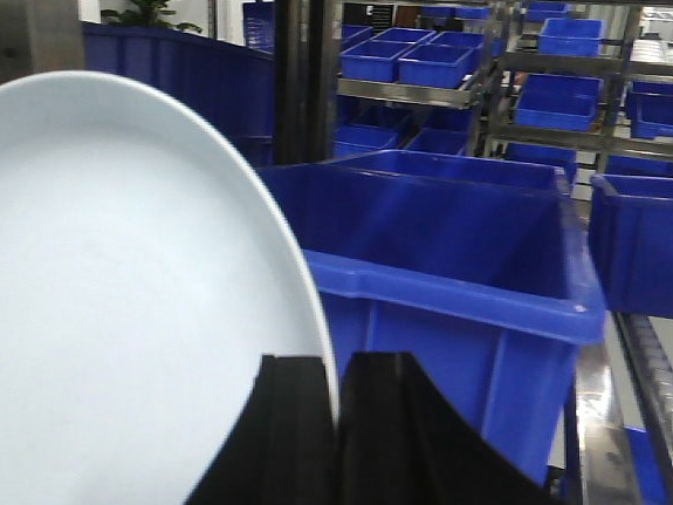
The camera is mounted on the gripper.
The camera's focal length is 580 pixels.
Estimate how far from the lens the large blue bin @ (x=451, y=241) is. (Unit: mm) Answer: Roughly 774 mm
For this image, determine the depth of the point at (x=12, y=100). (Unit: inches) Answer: Roughly 7.5 in
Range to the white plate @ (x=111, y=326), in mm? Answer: Roughly 177 mm
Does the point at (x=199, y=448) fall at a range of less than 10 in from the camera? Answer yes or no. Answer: Yes
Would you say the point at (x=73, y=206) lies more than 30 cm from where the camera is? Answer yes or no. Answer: No
